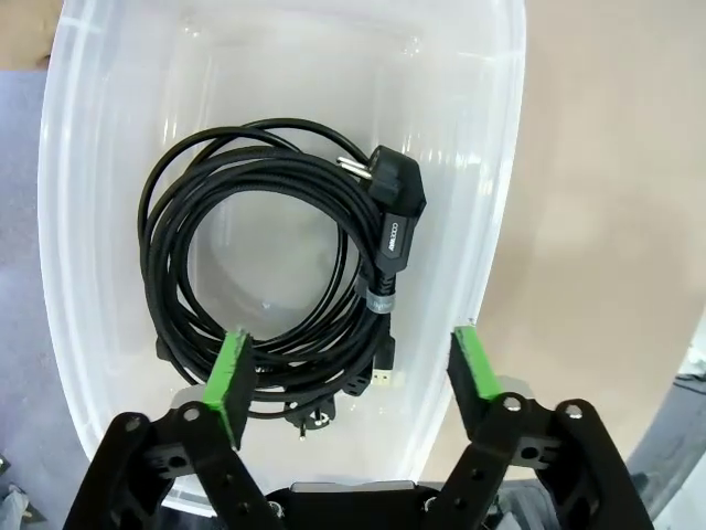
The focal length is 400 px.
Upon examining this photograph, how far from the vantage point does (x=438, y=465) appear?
36.0 centimetres

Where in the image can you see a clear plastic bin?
(485,221)

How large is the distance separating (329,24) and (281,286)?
7.12 inches

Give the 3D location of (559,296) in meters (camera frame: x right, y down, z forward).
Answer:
(0.175, 0.021, 0.306)

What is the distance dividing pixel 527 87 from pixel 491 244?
0.162 m

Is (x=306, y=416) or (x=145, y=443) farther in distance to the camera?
(x=306, y=416)

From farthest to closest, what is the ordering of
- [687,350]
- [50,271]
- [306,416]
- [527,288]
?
[687,350]
[527,288]
[306,416]
[50,271]

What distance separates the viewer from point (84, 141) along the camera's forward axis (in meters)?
0.169

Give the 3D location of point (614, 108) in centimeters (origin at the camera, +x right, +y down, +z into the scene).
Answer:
(21.3, -13.1, 25.6)

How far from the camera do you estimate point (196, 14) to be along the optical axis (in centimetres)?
20.4

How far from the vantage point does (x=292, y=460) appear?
0.350 metres

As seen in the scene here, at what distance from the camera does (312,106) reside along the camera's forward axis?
242 mm

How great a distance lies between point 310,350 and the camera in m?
0.261

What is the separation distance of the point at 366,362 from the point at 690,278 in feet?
1.156

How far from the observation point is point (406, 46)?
0.232 meters

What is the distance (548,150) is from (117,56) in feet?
0.969

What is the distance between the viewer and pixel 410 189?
21.8cm

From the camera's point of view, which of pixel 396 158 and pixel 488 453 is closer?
pixel 488 453
